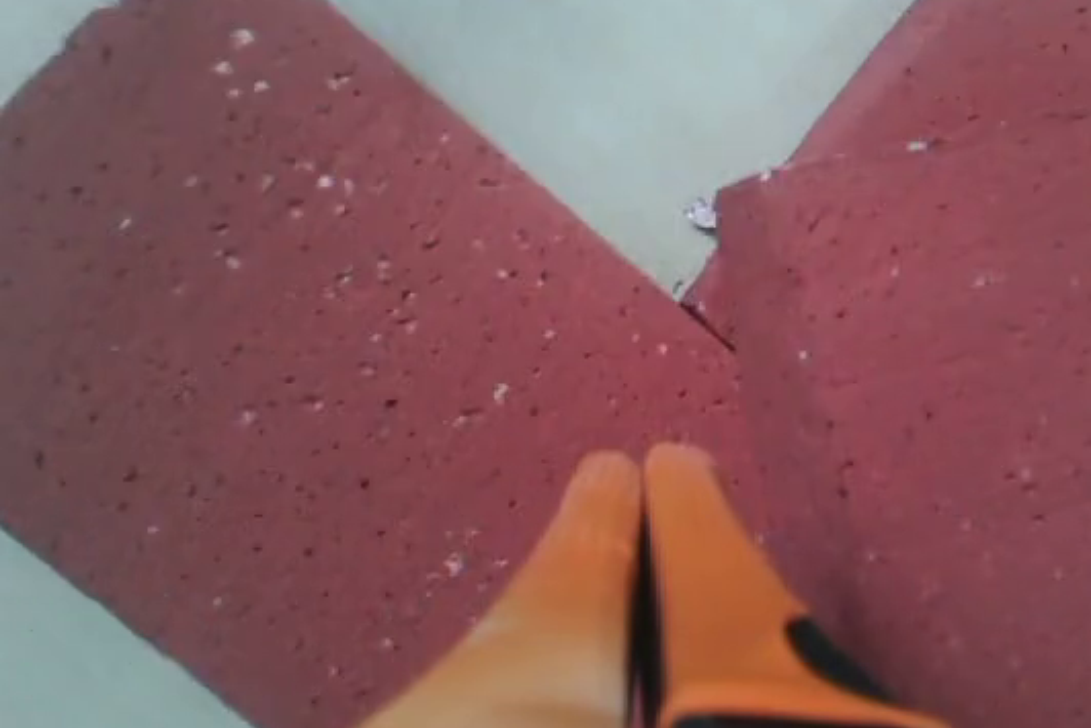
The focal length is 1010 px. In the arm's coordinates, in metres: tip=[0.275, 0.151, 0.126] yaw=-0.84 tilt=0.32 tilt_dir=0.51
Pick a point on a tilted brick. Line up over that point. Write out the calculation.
Tilted brick: at (1028, 425)
Spot straight below the gripper: (609, 390)
Gap right in the picture ~ 0.069 m
Gap up in the picture ~ 0.002 m
Picture right, in the arm's axes = (cos(yaw), sin(yaw)) = (cos(-0.84), sin(-0.84)) = (0.667, -0.745)
Picture up, in the arm's axes = (-sin(yaw), cos(yaw)) = (0.745, 0.667)
Move = gap right * picture right + gap up * picture up = 0.069 * (0.667, -0.745) + 0.002 * (0.745, 0.667) = (0.048, -0.050) m
Target = tip + move = (0.275, 0.151) + (0.048, -0.050) = (0.323, 0.101) m
Distance to move = sqrt(0.048**2 + (-0.050)**2) = 0.069 m
Already lined up (within 0.02 m)? 0.069 >= 0.02, so no
